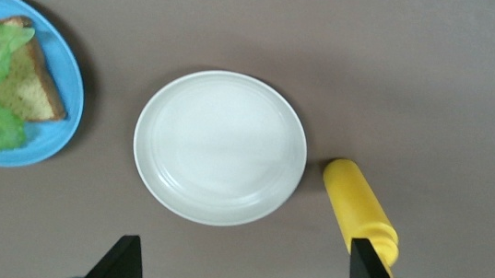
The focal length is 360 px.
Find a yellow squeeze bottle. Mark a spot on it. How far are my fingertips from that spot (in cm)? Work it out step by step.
Where the fingertips would meet: at (249, 246), depth ≈ 16.4 cm
Yellow squeeze bottle: at (362, 212), depth ≈ 34.9 cm
Ahead = object depth - fingertip depth = 34.9 - 16.4 = 18.5 cm
Right of the fingertips ≈ 9.8 cm
Down from the fingertips ≈ 3.4 cm
Distance = sqrt(ahead^2 + right^2 + down^2) = sqrt(18.5^2 + 9.8^2 + 3.4^2) = 21.2 cm
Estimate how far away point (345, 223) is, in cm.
35.3
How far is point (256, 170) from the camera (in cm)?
44.5
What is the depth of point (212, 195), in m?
0.452
